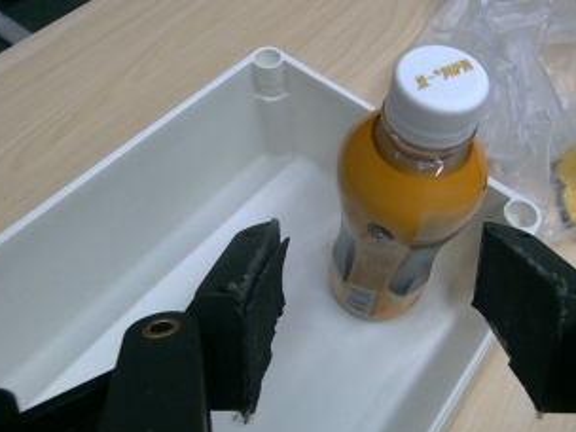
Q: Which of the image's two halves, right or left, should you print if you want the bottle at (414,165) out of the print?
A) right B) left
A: B)
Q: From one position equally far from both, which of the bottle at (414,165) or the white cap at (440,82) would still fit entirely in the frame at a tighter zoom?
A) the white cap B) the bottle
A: A)
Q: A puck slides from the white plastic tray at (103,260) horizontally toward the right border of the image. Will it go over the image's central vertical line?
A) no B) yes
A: B)
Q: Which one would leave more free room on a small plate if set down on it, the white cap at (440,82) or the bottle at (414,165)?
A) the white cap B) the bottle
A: A)
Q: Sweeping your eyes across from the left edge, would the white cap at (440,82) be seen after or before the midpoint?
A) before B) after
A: B)
